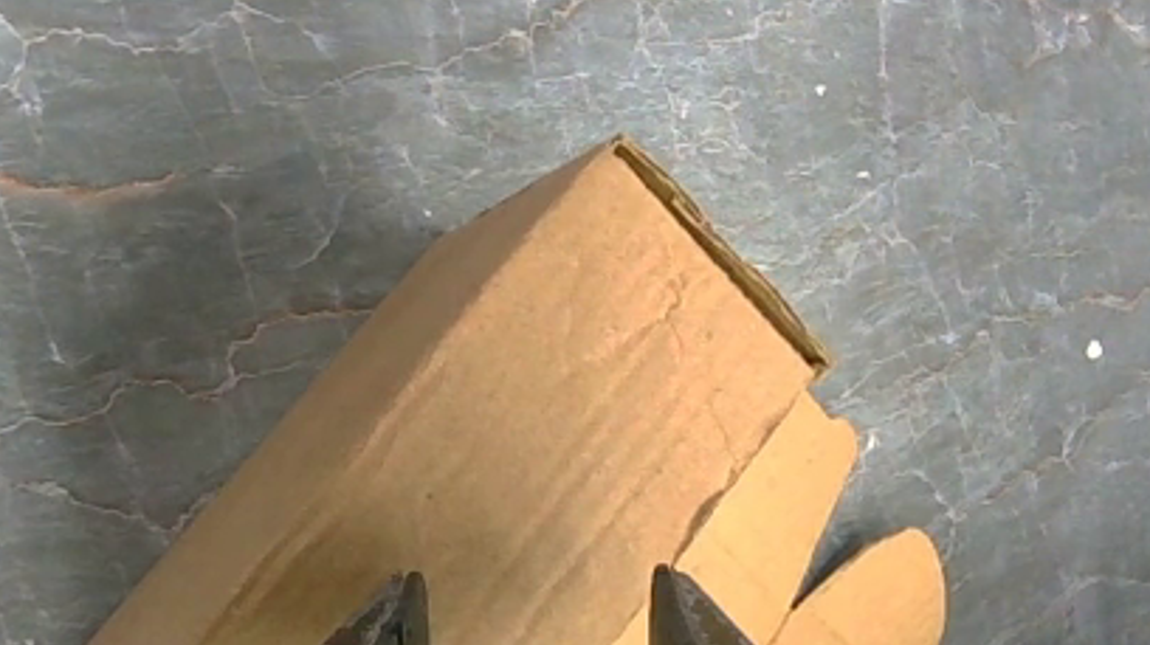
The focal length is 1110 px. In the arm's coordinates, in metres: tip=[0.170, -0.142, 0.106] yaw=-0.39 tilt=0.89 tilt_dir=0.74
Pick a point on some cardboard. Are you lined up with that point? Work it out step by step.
Cardboard: pixel (522, 437)
Where the gripper would land if lowered vertically: (490, 588)
Offset right in the image: about 0.005 m
Offset up in the image: about 0.022 m
Image right, in the arm's axes = (cos(yaw), sin(yaw)) = (cos(-0.39), sin(-0.39)) = (0.925, -0.380)
Image up, in the arm's axes = (-sin(yaw), cos(yaw)) = (0.380, 0.925)
Move = offset right * image right + offset up * image up = 0.005 * (0.925, -0.380) + 0.022 * (0.380, 0.925) = (0.013, 0.018) m
Goal = tip + move = (0.170, -0.142) + (0.013, 0.018) = (0.183, -0.124) m
Length of the move = sqrt(0.013^2 + 0.018^2) = 0.022 m
Lined up (within 0.02 m)? 0.022 >= 0.02, so no
